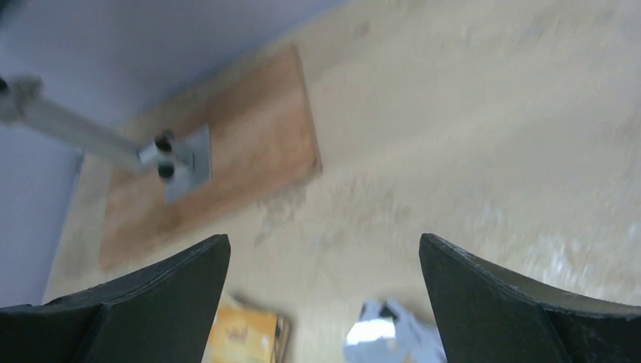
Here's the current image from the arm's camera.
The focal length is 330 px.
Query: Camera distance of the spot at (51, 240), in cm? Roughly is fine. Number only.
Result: 73
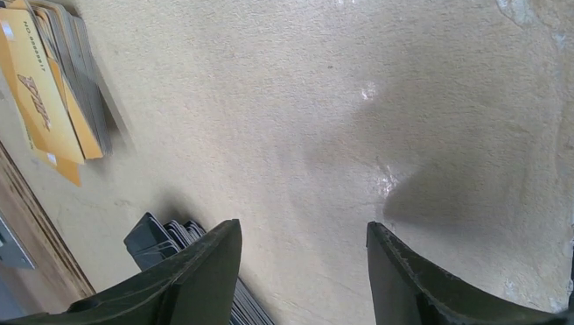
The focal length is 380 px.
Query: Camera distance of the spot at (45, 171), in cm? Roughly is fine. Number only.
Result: 32
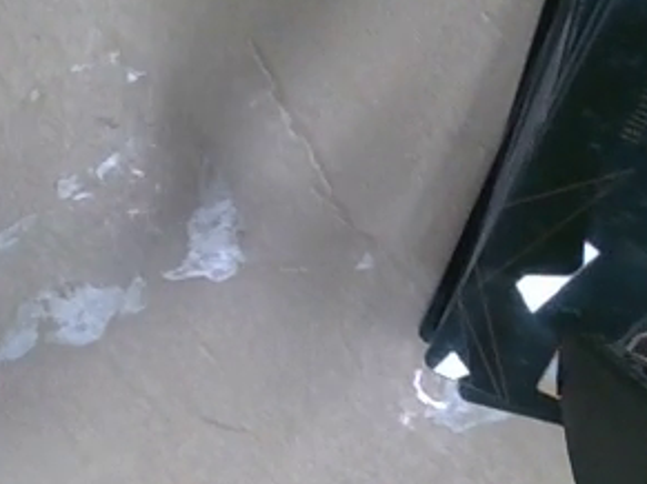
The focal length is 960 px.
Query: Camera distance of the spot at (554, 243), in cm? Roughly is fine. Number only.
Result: 18
